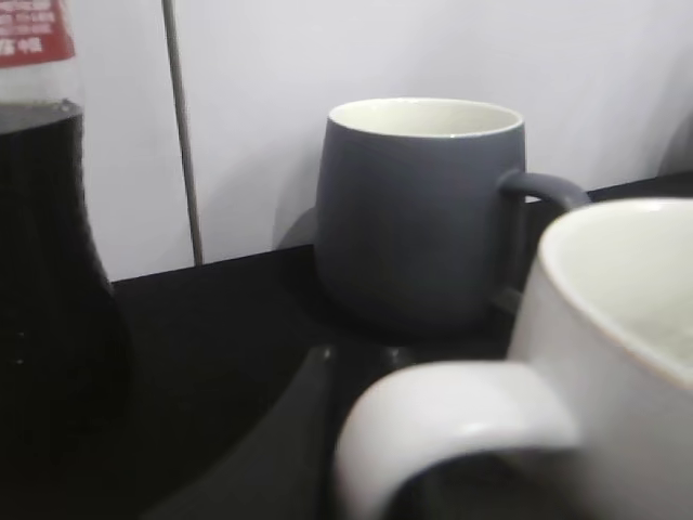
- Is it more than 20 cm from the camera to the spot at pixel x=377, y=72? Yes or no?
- Yes.
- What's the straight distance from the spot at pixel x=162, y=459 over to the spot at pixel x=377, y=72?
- Roughly 20.9 cm.
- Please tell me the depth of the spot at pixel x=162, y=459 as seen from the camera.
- Roughly 15.7 cm.
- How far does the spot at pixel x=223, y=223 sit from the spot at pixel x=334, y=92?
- Roughly 8.8 cm.
